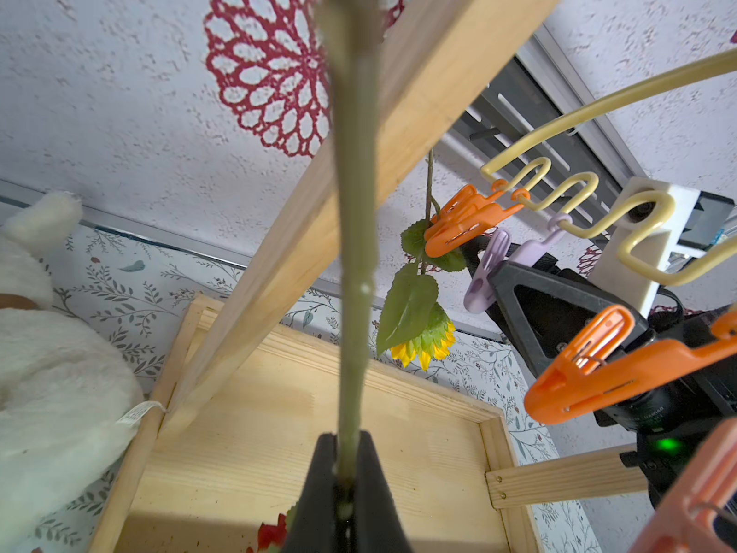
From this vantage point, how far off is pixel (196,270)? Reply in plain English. Looks like 41.4cm.
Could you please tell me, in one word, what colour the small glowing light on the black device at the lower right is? Green
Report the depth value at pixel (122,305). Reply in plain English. Close to 33.4cm.
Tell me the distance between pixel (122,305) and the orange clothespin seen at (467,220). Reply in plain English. ~37.2cm
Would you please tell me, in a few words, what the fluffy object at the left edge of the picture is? A white plush toy
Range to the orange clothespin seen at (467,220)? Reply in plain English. The depth is 25.0cm.
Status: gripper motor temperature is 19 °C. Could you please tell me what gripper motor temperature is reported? 19 °C
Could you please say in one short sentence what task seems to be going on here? The gripper seems to be handling a flower stem, perhaps to hang it from or take it off the clips.
